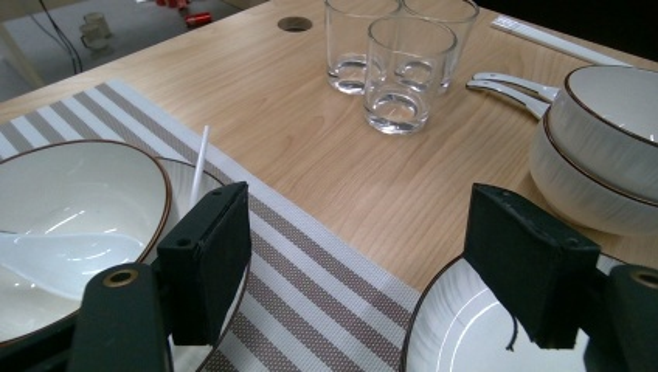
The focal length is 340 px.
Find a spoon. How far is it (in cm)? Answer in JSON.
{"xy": [58, 261], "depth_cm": 18.0}
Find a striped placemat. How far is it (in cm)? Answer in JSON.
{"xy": [323, 315], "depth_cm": 20.8}
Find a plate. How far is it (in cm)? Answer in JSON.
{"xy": [458, 340], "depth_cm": 18.3}
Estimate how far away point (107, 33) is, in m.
1.748
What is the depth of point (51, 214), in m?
0.194
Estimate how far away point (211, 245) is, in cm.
7.1
